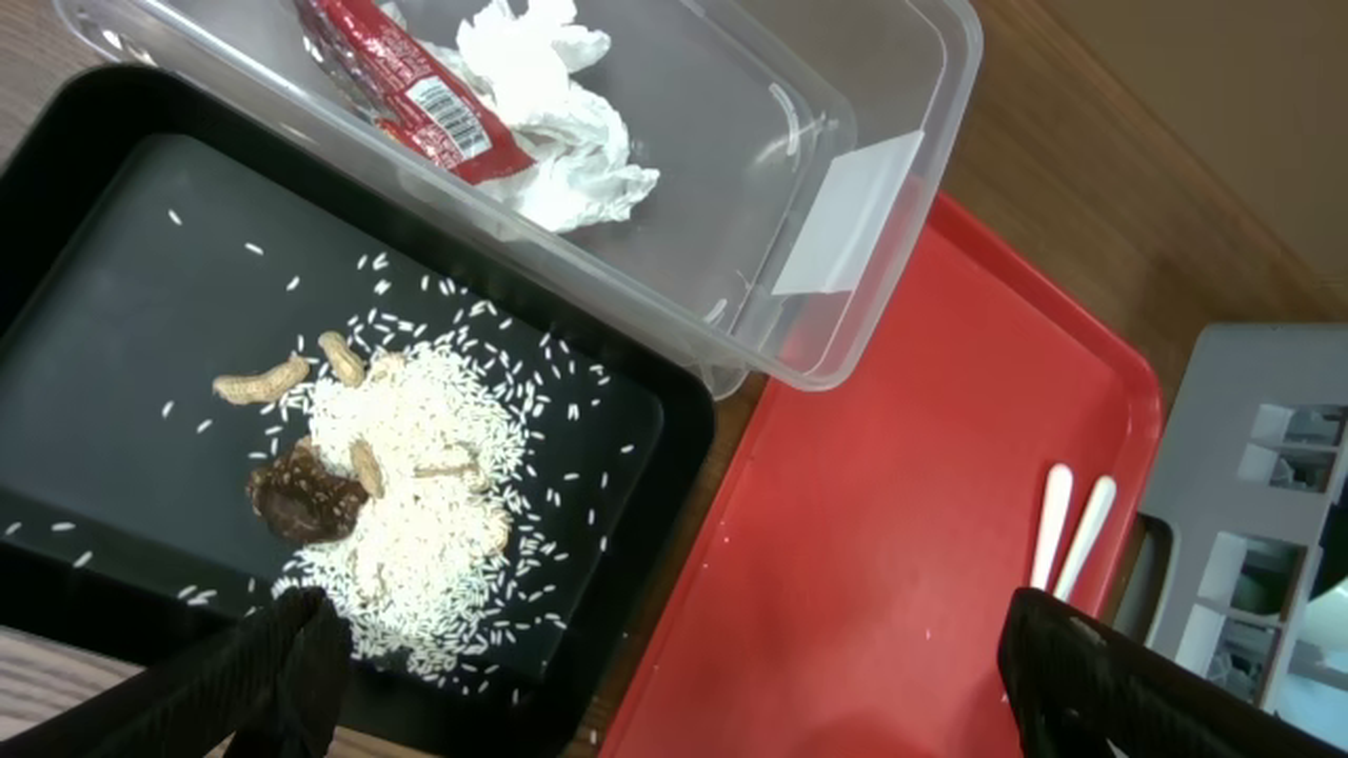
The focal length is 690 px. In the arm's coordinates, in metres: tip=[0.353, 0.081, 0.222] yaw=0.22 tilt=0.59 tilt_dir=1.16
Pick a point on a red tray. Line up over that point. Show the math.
Red tray: pixel (822, 660)
Spot straight below the gripper: (483, 460)
Offset right in the image ≈ 0.188 m
Offset up in the image ≈ -0.119 m
Image right, in the arm's axes = (cos(yaw), sin(yaw)) = (cos(0.22), sin(0.22)) = (0.976, 0.218)
Image up, in the arm's axes = (-sin(yaw), cos(yaw)) = (-0.218, 0.976)
Move = offset right × image right + offset up × image up = 0.188 × (0.976, 0.218) + (-0.119) × (-0.218, 0.976) = (0.209, -0.075) m
Target = tip + move = (0.353, 0.081) + (0.209, -0.075) = (0.562, 0.006) m
Length of the move = √(0.209² + (-0.075)²) = 0.222 m
Lined up to begin with (within 0.02 m)? 0.222 ≥ 0.02, so no
